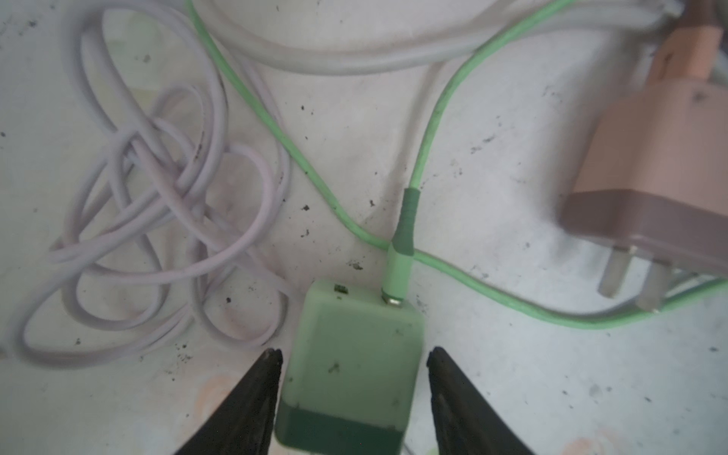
Question: How far away from the viewer does pixel (466, 110) sit? Report lengths in cm. Format: JSON
Answer: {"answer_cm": 9.9}

Question: Tell me how far into the scene pixel (108, 214) sits, measured from the camera. Report lengths in cm. Format: JSON
Answer: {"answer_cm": 11.8}

Question: Compute the depth of pixel (447, 127) in camera coordinates. Report lengths in cm. Format: JSON
Answer: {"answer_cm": 10.0}

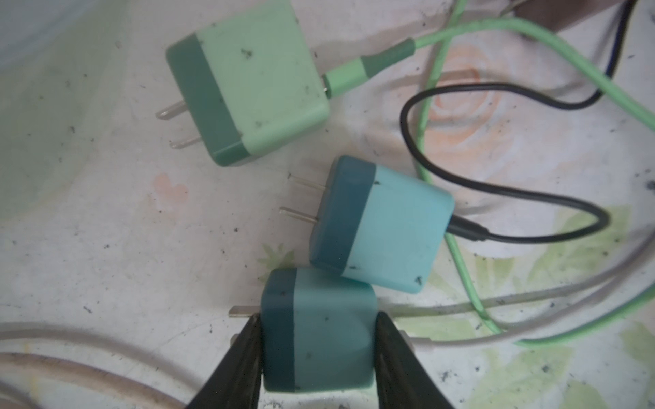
Question: How far away from the viewer does the teal plug located at (319, 307) sit? Report lengths in cm. Format: JSON
Answer: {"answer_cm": 8.2}

Question: Tell me how far into the scene pixel (431, 58) sits, measured from the camera. Report lengths in cm. Format: JSON
Answer: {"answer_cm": 9.9}

Question: Compute the depth of pixel (591, 69) in camera coordinates. Report lengths in cm. Format: JSON
Answer: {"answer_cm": 9.7}

